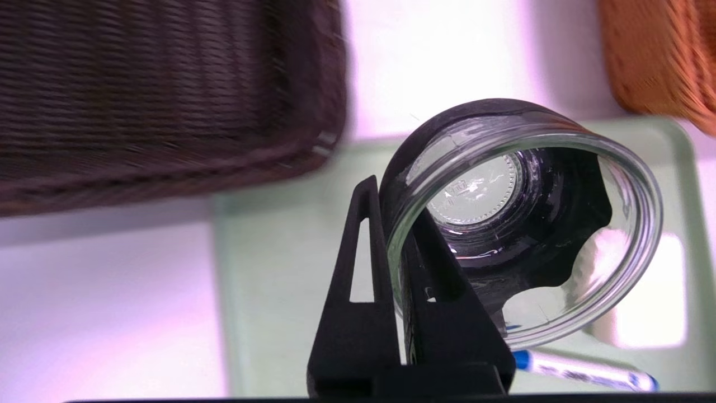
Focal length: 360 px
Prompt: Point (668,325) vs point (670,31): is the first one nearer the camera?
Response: nope

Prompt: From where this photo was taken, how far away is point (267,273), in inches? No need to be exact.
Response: 10 in

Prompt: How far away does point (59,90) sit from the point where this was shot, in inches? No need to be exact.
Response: 10 in

